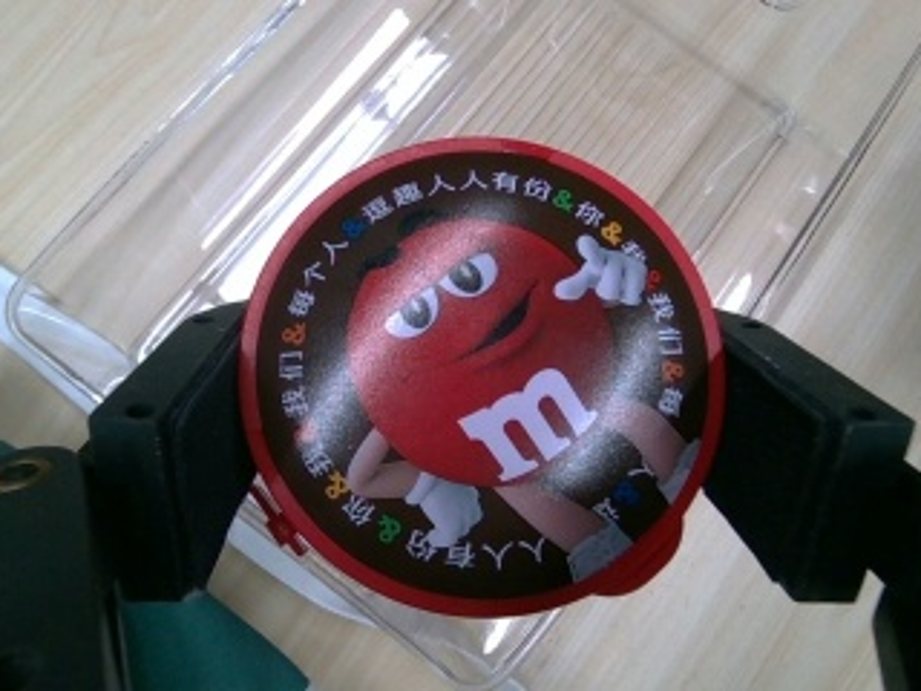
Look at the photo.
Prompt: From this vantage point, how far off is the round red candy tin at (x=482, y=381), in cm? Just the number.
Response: 8.3

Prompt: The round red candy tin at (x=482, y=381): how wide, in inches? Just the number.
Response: 2.6

